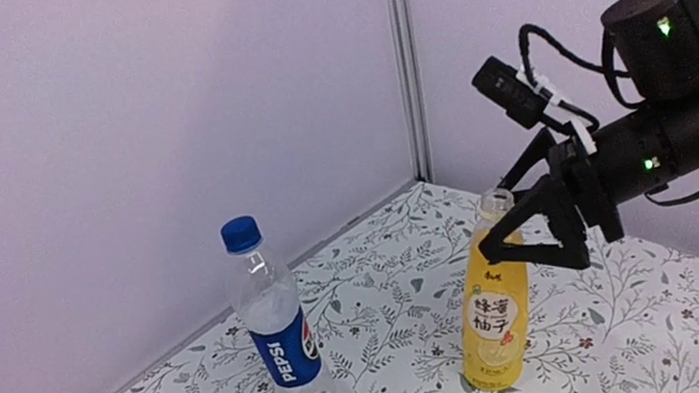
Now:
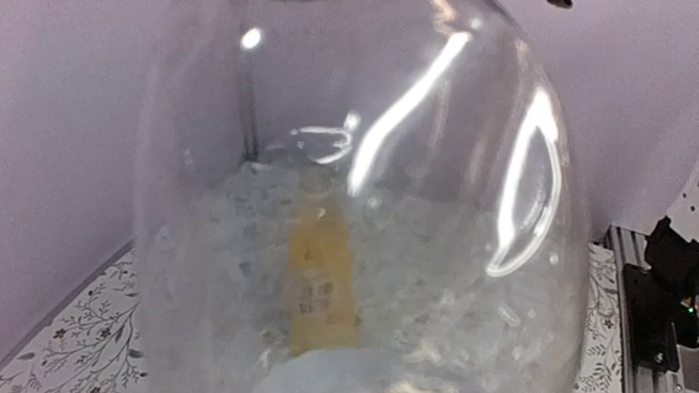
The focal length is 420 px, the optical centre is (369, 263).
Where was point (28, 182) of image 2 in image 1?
[212, 192]
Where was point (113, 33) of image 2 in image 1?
[290, 59]
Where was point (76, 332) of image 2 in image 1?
hidden
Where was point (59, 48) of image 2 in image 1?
[240, 72]
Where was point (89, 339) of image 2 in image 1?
hidden
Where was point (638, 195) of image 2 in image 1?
out of view
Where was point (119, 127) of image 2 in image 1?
[299, 146]
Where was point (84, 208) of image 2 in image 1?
[263, 219]
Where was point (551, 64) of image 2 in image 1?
out of view
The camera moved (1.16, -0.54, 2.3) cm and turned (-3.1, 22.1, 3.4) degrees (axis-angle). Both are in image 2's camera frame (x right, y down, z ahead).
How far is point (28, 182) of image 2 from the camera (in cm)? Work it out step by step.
Same point in image 1: (212, 192)
Lens distortion: too large to triangulate
Estimated depth ≈ 41.1 cm
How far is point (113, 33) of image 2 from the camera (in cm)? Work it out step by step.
Same point in image 1: (290, 59)
Lens distortion: too large to triangulate
Estimated depth ≈ 46.0 cm
